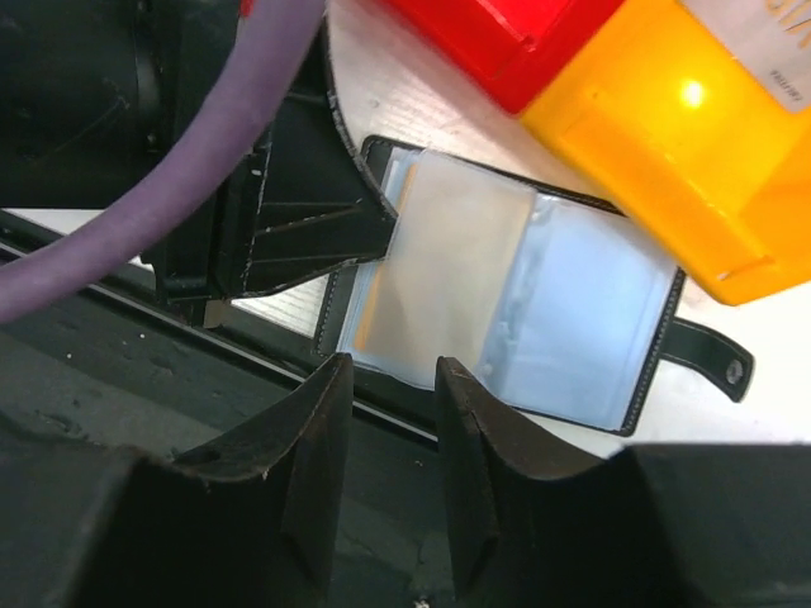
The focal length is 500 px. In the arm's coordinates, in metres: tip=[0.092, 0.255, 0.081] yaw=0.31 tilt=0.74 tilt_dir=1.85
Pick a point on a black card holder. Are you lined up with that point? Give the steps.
Black card holder: at (691, 345)
Spot straight below the gripper: (392, 323)
Error right in the image ≈ 0.140 m
Error up in the image ≈ -0.011 m
Image right, in the arm's axes = (cos(yaw), sin(yaw)) = (cos(0.31), sin(0.31)) = (0.952, 0.305)
Image up, in the arm's axes = (-sin(yaw), cos(yaw)) = (-0.305, 0.952)
Move = error right × image right + error up × image up = 0.140 × (0.952, 0.305) + (-0.011) × (-0.305, 0.952) = (0.137, 0.032) m
New position = tip + move = (0.092, 0.255) + (0.137, 0.032) = (0.229, 0.287) m
Distance to move = √(0.137² + 0.032²) = 0.141 m
Lined up (within 0.02 m)? 0.141 ≥ 0.02, so no
